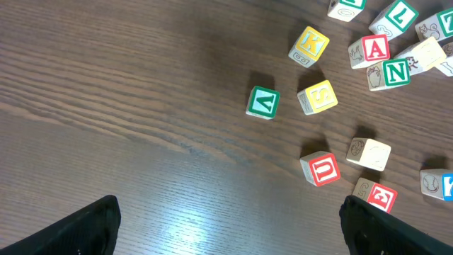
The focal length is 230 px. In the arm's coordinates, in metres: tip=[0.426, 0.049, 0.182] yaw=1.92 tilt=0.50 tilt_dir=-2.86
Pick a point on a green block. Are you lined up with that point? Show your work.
Green block: pixel (263, 101)
Spot straight below the gripper: (221, 162)
Offset right in the picture ≈ 0.045 m
Offset up in the picture ≈ 0.072 m
Picture right, in the arm's axes = (cos(yaw), sin(yaw)) = (cos(1.92), sin(1.92)) = (-0.342, 0.940)
Picture up, in the arm's axes = (-sin(yaw), cos(yaw)) = (-0.940, -0.342)
Move = offset right × picture right + offset up × picture up = 0.045 × (-0.342, 0.940) + 0.072 × (-0.940, -0.342) = (-0.083, 0.018) m
Target = tip + move = (0.426, 0.049) + (-0.083, 0.018) = (0.343, 0.067) m
Distance to move = √((-0.083)² + 0.018²) = 0.085 m
Lined up (within 0.02 m)? 0.085 ≥ 0.02, so no
